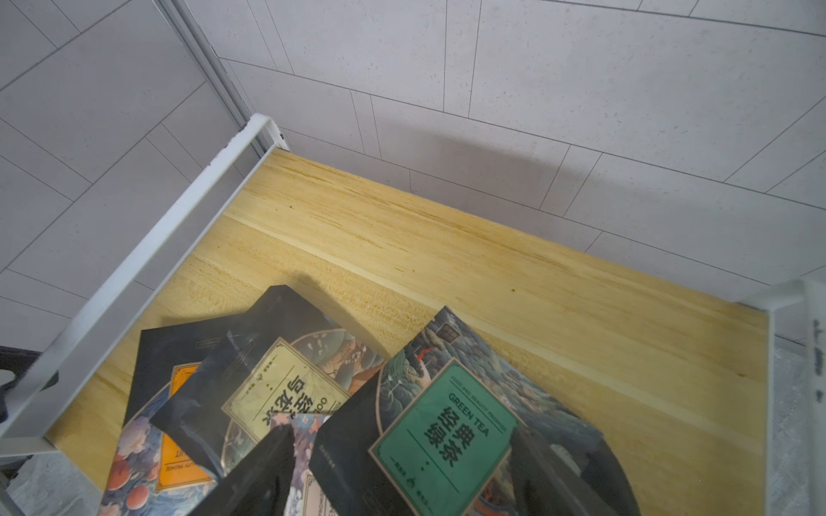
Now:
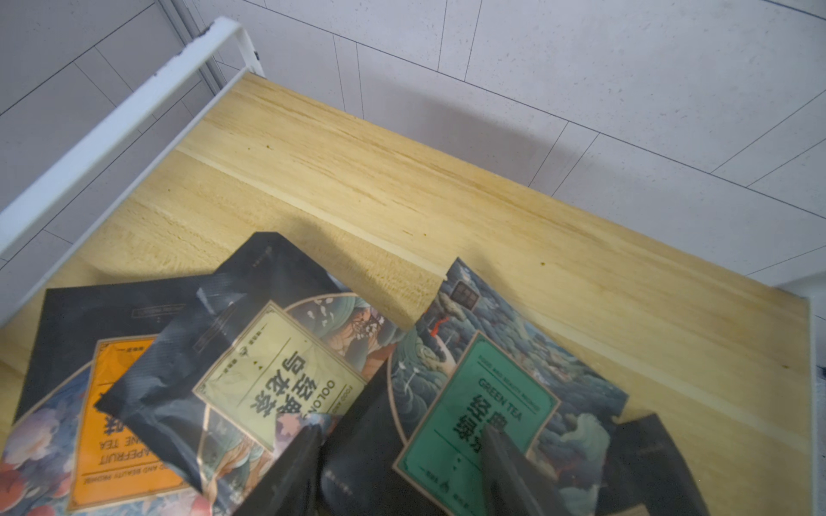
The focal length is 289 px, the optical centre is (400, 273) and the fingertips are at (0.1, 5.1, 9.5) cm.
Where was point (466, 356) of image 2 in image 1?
[441, 375]
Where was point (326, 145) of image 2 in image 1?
[335, 202]
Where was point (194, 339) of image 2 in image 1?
[223, 369]
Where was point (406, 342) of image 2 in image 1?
[395, 361]
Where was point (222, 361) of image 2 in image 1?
[245, 385]
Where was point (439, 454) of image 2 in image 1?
[409, 451]
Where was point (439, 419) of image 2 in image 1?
[412, 420]
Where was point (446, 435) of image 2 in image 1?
[417, 437]
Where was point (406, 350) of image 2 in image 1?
[395, 367]
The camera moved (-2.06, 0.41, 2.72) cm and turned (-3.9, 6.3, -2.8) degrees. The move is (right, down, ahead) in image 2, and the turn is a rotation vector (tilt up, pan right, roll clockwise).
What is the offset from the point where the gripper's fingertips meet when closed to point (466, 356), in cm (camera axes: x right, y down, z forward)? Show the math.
In image 1: (441, 375)
Lens distortion: small
With the camera's turn undone = (441, 375) rotated by (3.9, -6.3, 2.8) degrees = (404, 354)
Shift in x = 404 - 466 = -62 px
Pixels from centre = 404 - 400 = 4 px
Depth = (focal length * move right - pixels from centre * move ahead) / shift = (289 * (-2.06) - 4 * 2.72) / (-62) = (-595.34 - 10.88) / (-62) = -606.22 / (-62) = 9.8 cm
Right of the camera ~ 2.3 cm
Down from the camera ~ 2.6 cm
From the fingertips = (right, down, depth) - fingertips = (2.3, 2.6, 9.8) - (0.1, 5.1, 9.5) = (2.2, -2.5, 0.3) cm
If I closed now, would that point be between the fingertips? no
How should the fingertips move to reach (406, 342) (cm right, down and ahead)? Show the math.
In image 1: (395, 361)
Lens distortion: small
With the camera's turn undone = (395, 361) rotated by (3.9, -6.3, 2.8) degrees = (360, 339)
Shift in x = 360 - 406 = -46 px
Pixels from centre = 360 - 400 = -40 px
Depth = (focal length * move right - pixels from centre * move ahead) / shift = (289 * (-2.06) - (-40) * 2.72) / (-46) = (-595.34 - (-108.8)) / (-46) = -486.54 / (-46) = 10.6 cm
Right of the camera = (x - centre x) * depth / focal length = (406 - 400) * 10.6 / 289 = 0.2 cm
Down from the camera = (y - centre y) * depth / focal length = (342 - 273) * 10.6 / 289 = 2.5 cm
From the fingertips = (right, down, depth) - fingertips = (0.2, 2.5, 10.6) - (0.1, 5.1, 9.5) = (0.1, -2.6, 1.1) cm
If I closed now, would that point be between the fingertips? no
